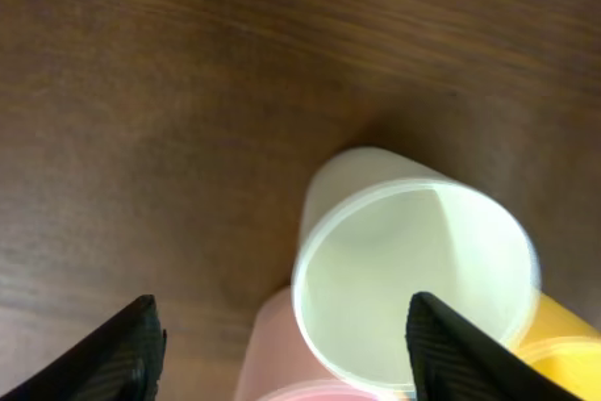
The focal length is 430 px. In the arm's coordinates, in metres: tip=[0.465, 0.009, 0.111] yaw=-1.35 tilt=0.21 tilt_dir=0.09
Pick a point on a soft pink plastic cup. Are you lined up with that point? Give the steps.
Soft pink plastic cup: at (283, 374)
Where the gripper would land: (281, 174)
Error right in the picture ≈ 0.000 m
Error up in the picture ≈ -0.059 m
Picture right, in the arm's axes = (cos(yaw), sin(yaw)) = (cos(-1.35), sin(-1.35)) = (0.219, -0.976)
Picture up, in the arm's axes = (-sin(yaw), cos(yaw)) = (0.976, 0.219)
Move = error right × picture right + error up × picture up = 0.000 × (0.219, -0.976) + (-0.059) × (0.976, 0.219) = (-0.058, -0.013) m
Goal = tip + move = (0.465, 0.009) + (-0.058, -0.013) = (0.407, -0.004) m
Distance to move = √((-0.058)² + (-0.013)²) = 0.059 m
Lined up (within 0.02 m)? 0.059 ≥ 0.02, so no
